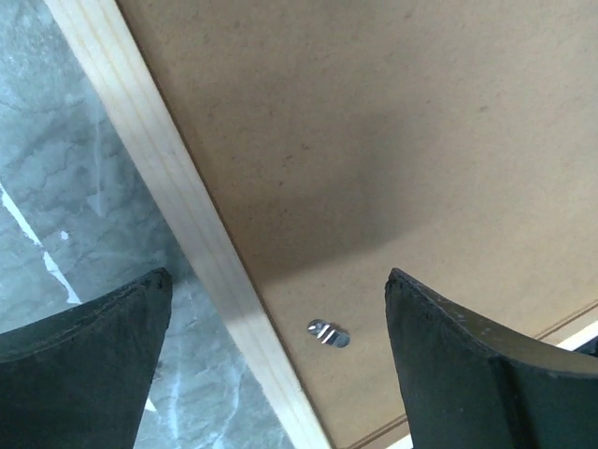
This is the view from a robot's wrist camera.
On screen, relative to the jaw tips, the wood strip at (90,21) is higher.
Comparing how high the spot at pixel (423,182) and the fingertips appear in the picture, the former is higher.
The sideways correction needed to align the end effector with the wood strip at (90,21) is 47 millimetres to the left.
